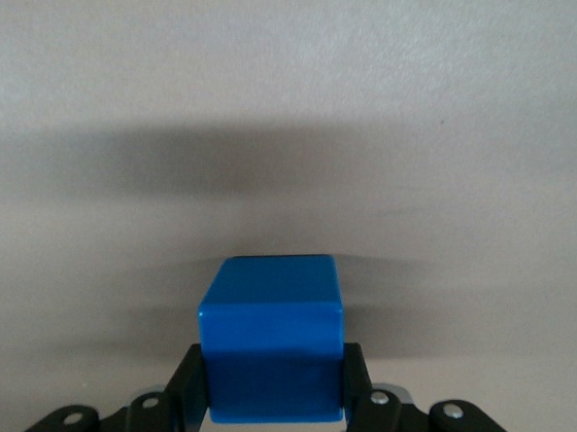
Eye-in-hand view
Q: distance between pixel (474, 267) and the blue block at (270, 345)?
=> 3.9 inches.
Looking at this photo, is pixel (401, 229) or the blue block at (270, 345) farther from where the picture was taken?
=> Pixel (401, 229).
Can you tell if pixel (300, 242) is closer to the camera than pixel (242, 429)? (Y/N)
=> Y.
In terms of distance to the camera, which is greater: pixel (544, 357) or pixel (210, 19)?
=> Pixel (544, 357).
